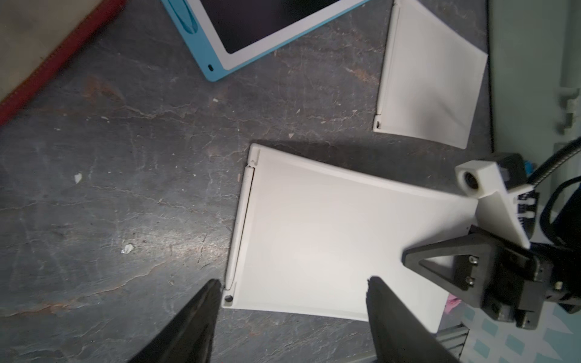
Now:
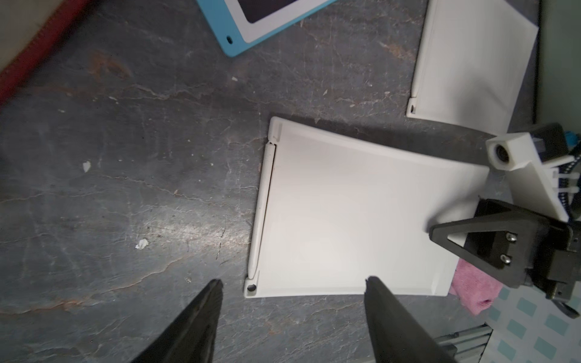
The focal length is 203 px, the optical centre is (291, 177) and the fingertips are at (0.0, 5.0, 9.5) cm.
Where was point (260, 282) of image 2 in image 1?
[236, 293]
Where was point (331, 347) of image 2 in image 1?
[311, 348]
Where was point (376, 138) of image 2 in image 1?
[346, 151]
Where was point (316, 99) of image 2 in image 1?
[289, 117]
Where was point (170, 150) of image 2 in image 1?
[156, 163]
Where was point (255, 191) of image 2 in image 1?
[235, 199]
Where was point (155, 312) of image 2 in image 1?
[137, 314]
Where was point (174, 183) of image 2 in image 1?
[159, 192]
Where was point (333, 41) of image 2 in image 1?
[304, 68]
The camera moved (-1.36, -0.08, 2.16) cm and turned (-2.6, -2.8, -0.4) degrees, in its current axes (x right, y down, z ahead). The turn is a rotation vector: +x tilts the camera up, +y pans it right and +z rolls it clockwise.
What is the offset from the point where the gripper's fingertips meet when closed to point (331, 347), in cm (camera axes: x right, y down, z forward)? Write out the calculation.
In image 1: (311, 348)
Lens distortion: small
Corrected for the turn = (311, 348) rotated by (2.6, 2.8, 0.4) degrees = (319, 334)
Shift in y = 334 − 347 = -13 px
Pixels from centre = 334 − 177 = 157 px
Depth = (focal length × move down − pixels from centre × move ahead) ÷ shift = (203 × (-0.08) − 157 × 2.16) ÷ (-13) = (-16.24 − 339.12) ÷ (-13) = -355.36 ÷ (-13) = 27.3 cm
Right of the camera ≈ 5.4 cm
Down from the camera ≈ 21.4 cm
From the fingertips = (right, down, depth) − fingertips = (5.4, 21.4, 27.3) − (0.0, 5.0, 9.5) = (5.4, 16.4, 17.8) cm
Between the fingers? no
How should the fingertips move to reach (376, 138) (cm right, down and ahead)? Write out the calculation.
In image 1: (346, 151)
Lens distortion: small
Corrected for the turn = (346, 151) rotated by (2.6, 2.8, 0.4) degrees = (357, 142)
Shift in x = 357 − 376 = -19 px
Pixels from centre = 357 − 291 = 66 px
Depth = (focal length × move right − pixels from centre × move ahead) ÷ shift = (203 × (-1.36) − 66 × 2.16) ÷ (-19) = (-276.08 − 142.56) ÷ (-19) = -418.64 ÷ (-19) = 22.0 cm
Right of the camera ≈ 9.3 cm
Down from the camera ≈ -3.9 cm
From the fingertips = (right, down, depth) − fingertips = (9.3, -3.9, 22.0) − (0.0, 5.0, 9.5) = (9.3, -8.9, 12.5) cm
Between the fingers? no
